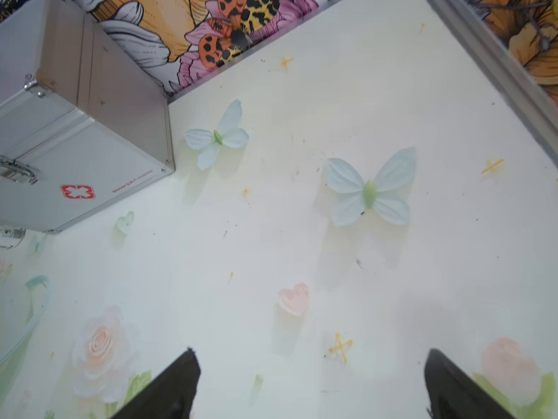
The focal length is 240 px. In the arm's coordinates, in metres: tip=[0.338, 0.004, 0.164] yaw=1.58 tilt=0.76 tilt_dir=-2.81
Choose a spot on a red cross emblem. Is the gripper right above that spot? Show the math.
Red cross emblem: at (73, 192)
Spot straight below the gripper: (356, 316)
Offset right in the picture: about -0.391 m
Offset up in the picture: about 0.146 m
Picture right, in the arm's axes = (cos(yaw), sin(yaw)) = (cos(1.58), sin(1.58)) = (-0.009, 1.000)
Picture up, in the arm's axes = (-sin(yaw), cos(yaw)) = (-1.000, -0.009)
Move = offset right * picture right + offset up * picture up = -0.391 * (-0.009, 1.000) + 0.146 * (-1.000, -0.009) = (-0.142, -0.392) m
Goal = tip + move = (0.338, 0.004) + (-0.142, -0.392) = (0.196, -0.388) m
Length of the move = sqrt((-0.142)^2 + (-0.392)^2) = 0.417 m
Lined up (within 0.02 m)? 0.417 >= 0.02, so no
